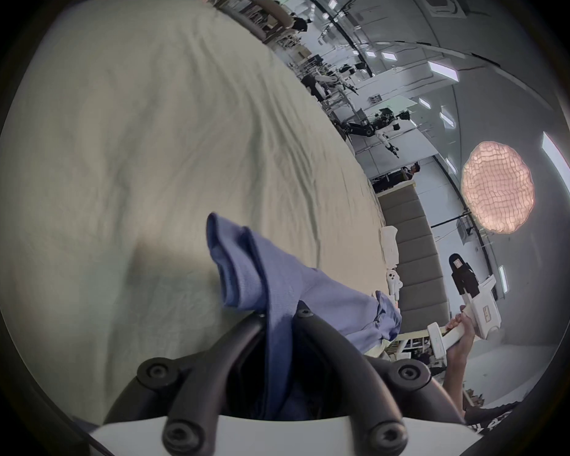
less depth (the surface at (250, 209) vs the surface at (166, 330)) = surface at (166, 330)
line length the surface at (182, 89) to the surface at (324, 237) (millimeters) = 322
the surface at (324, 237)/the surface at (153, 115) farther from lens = surface at (324, 237)
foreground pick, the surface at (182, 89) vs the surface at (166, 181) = surface at (166, 181)
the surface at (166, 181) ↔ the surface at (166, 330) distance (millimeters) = 117
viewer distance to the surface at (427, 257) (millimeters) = 907
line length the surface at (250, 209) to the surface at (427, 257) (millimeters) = 1254
